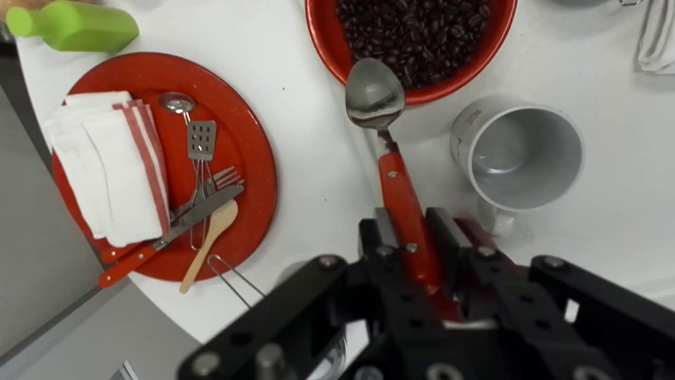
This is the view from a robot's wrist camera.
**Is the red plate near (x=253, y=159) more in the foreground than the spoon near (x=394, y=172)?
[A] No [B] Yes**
[A]

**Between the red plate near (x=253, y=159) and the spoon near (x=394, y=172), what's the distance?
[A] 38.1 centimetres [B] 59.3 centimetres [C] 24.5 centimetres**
[C]

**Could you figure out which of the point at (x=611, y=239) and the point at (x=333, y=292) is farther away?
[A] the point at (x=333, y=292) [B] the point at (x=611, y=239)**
[B]

